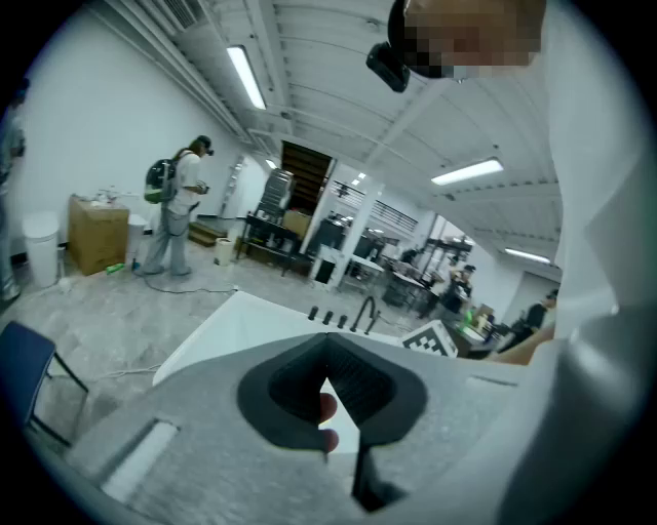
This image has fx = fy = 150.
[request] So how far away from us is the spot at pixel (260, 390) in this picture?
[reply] roughly 52 millimetres
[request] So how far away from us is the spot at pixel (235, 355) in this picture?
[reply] roughly 68 millimetres
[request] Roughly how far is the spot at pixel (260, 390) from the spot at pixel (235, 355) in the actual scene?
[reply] roughly 26 millimetres
